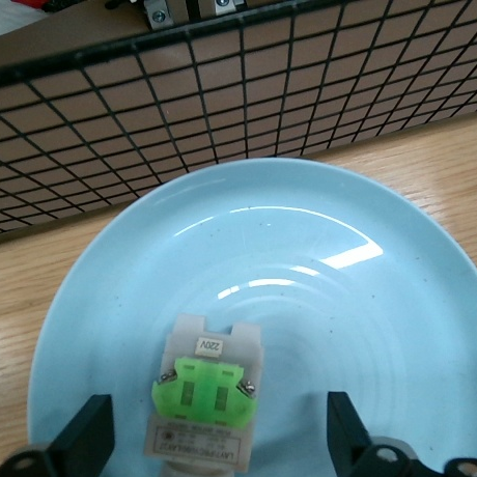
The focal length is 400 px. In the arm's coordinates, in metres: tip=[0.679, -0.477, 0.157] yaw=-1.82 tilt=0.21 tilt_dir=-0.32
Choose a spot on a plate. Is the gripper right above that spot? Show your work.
Plate: pixel (379, 311)
Spot straight below the gripper: (221, 405)
Offset right in the image ≈ 0.068 m
Offset up in the image ≈ 0.037 m
Image right, in the arm's axes = (cos(yaw), sin(yaw)) = (cos(-1.82), sin(-1.82)) = (-0.247, -0.969)
Image up, in the arm's axes = (-sin(yaw), cos(yaw)) = (0.969, -0.247)
Move = offset right · image right + offset up · image up = 0.068 · (-0.247, -0.969) + 0.037 · (0.969, -0.247) = (0.019, -0.075) m
Target = tip + move = (0.679, -0.477) + (0.019, -0.075) = (0.698, -0.552) m
Length of the move = √(0.019² + (-0.075)²) = 0.077 m
Lined up (within 0.02 m)? 0.077 ≥ 0.02, so no
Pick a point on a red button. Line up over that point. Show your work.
Red button: pixel (204, 400)
Spot straight below the gripper: (221, 405)
Offset right in the image ≈ -0.004 m
Offset up in the image ≈ 0.007 m
Image right, in the arm's axes = (cos(yaw), sin(yaw)) = (cos(-1.82), sin(-1.82)) = (-0.247, -0.969)
Image up, in the arm's axes = (-sin(yaw), cos(yaw)) = (0.969, -0.247)
Move = offset right · image right + offset up · image up = -0.004 · (-0.247, -0.969) + 0.007 · (0.969, -0.247) = (0.008, 0.002) m
Target = tip + move = (0.679, -0.477) + (0.008, 0.002) = (0.687, -0.475) m
Length of the move = √(0.008² + 0.002²) = 0.008 m
Lined up to begin with (within 0.02 m)? 0.008 < 0.02, so yes
